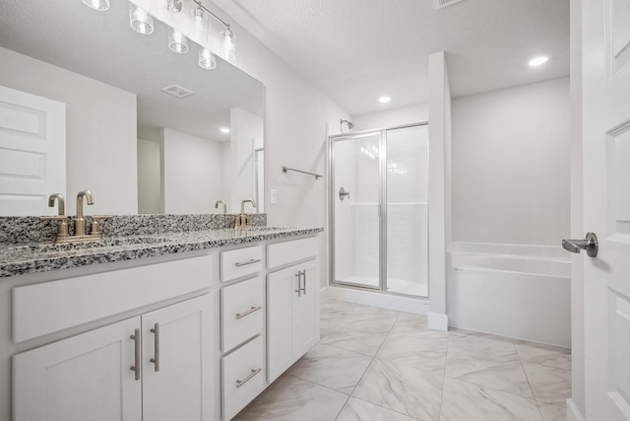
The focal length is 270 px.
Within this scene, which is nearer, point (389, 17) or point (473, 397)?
point (473, 397)

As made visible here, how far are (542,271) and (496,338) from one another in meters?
1.19

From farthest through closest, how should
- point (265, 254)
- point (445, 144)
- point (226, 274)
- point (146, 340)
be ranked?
point (445, 144), point (265, 254), point (226, 274), point (146, 340)

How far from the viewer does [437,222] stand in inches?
91.9

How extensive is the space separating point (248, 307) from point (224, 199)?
34.1 inches

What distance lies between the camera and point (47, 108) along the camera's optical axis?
109cm

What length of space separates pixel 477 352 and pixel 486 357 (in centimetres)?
7

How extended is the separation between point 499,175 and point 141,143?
11.3 feet

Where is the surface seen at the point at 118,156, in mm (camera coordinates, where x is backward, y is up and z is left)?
(-1305, 257, 932)

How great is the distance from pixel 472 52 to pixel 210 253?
2.65m

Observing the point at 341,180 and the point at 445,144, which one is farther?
the point at 341,180

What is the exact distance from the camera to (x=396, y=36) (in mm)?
2141

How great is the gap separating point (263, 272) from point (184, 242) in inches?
18.3

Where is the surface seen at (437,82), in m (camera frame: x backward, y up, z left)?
(-2.33, 1.09, -1.04)

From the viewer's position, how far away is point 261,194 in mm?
2195

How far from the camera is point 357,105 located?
11.5ft

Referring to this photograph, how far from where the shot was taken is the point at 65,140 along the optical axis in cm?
113

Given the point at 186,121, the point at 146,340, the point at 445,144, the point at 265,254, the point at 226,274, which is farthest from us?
the point at 445,144

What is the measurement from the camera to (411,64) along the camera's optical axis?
2.55m

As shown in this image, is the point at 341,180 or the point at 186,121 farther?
the point at 341,180

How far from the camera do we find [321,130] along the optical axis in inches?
121

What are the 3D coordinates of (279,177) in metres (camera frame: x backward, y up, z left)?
(-2.38, 0.28, 0.31)

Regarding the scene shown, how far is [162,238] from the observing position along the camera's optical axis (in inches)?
51.3
